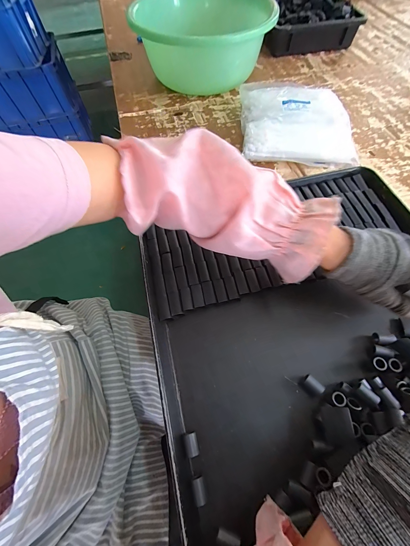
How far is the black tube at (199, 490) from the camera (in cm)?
21.9
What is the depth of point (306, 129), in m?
0.444
